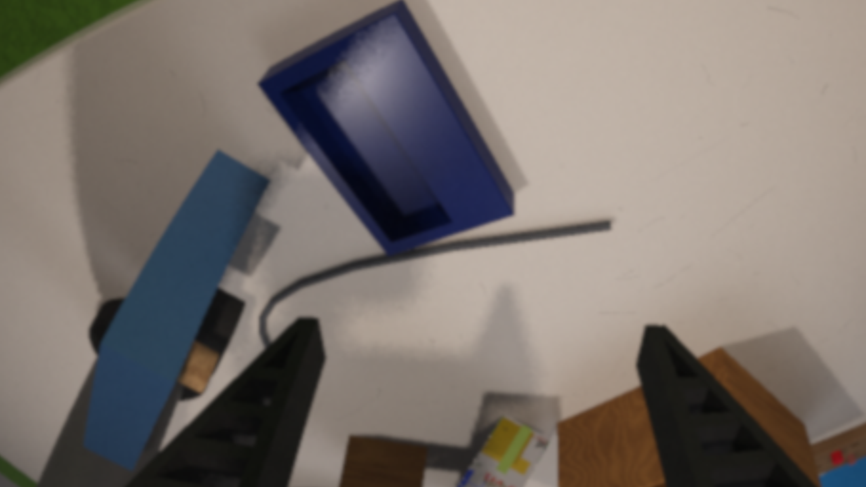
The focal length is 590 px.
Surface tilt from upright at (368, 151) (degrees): 90
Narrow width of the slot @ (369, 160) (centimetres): 3
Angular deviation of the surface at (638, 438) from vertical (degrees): 0
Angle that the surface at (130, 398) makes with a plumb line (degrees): 90
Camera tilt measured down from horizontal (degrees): 46
